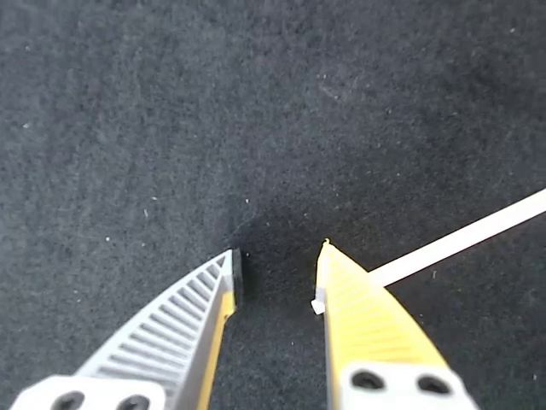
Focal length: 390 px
distance camera the spot at (200, 313)
(Unit: meters) Number only. 0.095
distance camera the spot at (504, 112)
(Unit: meters) Number only. 0.115
distance camera the spot at (280, 243)
(Unit: meters) Number only. 0.121
distance camera the spot at (181, 306)
(Unit: meters) Number only. 0.097
